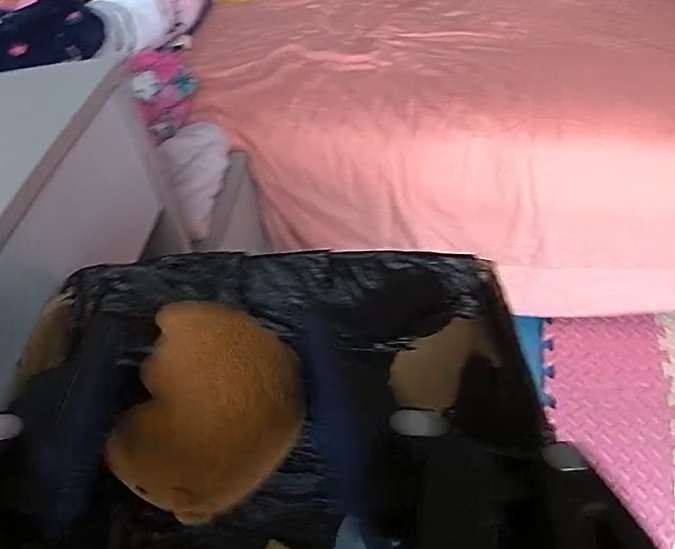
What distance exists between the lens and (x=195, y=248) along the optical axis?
2.235ft

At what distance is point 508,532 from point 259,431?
0.169ft

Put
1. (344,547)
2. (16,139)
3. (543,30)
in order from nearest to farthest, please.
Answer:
(16,139)
(344,547)
(543,30)

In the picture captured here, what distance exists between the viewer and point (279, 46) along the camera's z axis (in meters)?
0.960

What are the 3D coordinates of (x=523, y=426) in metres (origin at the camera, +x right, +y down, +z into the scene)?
(0.108, 0.087, 0.276)

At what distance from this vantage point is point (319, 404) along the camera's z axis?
98mm

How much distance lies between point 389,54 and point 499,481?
945 mm

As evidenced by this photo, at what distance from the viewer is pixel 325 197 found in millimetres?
866

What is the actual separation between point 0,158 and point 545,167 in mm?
753

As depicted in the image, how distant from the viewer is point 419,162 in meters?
0.811

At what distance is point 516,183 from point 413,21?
44.3cm

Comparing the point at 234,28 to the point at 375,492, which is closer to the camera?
the point at 375,492

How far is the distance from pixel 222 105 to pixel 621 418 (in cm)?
95.5

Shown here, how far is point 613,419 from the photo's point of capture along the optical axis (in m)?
0.901

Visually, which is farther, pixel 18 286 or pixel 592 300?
pixel 592 300

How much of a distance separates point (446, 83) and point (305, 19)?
0.391 m

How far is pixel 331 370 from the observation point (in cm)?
10.1

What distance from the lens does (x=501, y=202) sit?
2.728ft

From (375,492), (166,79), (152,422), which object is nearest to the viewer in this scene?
(375,492)

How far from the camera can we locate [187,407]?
0.319ft

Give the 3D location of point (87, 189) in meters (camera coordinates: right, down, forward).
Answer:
(-0.200, -0.066, 0.384)

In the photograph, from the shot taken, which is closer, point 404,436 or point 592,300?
point 404,436

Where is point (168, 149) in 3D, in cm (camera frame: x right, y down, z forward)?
(-25.2, -18.7, 74.2)
